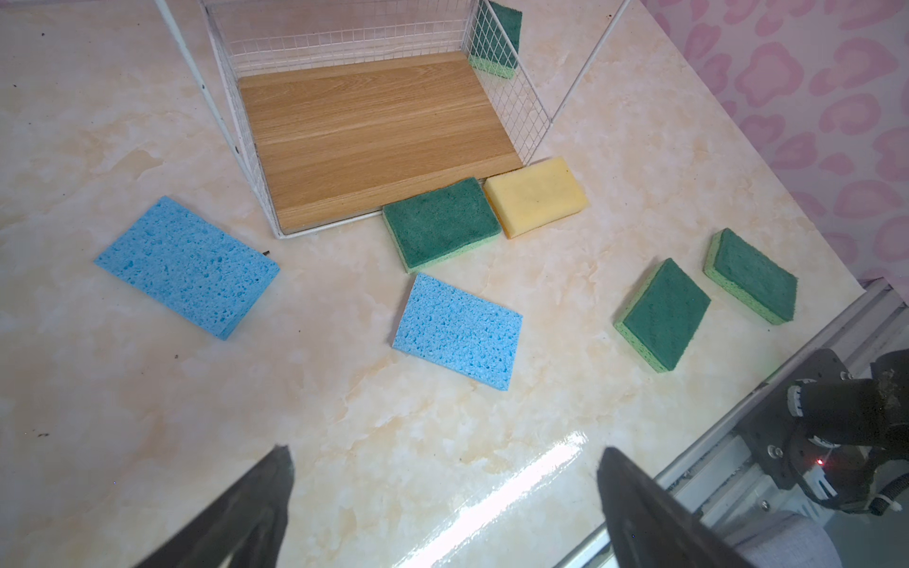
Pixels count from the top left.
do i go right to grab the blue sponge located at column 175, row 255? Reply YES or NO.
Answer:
NO
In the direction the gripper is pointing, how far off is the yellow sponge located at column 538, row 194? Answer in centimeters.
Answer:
32.3 cm
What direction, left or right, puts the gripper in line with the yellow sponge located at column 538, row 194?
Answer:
Right
